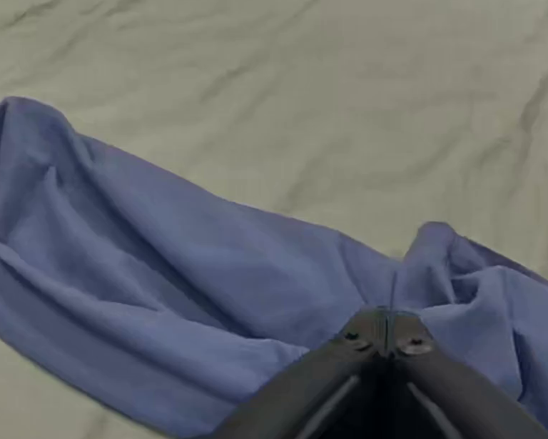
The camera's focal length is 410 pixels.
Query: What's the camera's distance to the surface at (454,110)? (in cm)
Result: 31.3 cm from the camera.
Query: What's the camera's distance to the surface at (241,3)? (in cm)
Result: 41.5 cm from the camera.
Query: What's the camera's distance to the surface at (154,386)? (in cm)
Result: 16.0 cm from the camera.
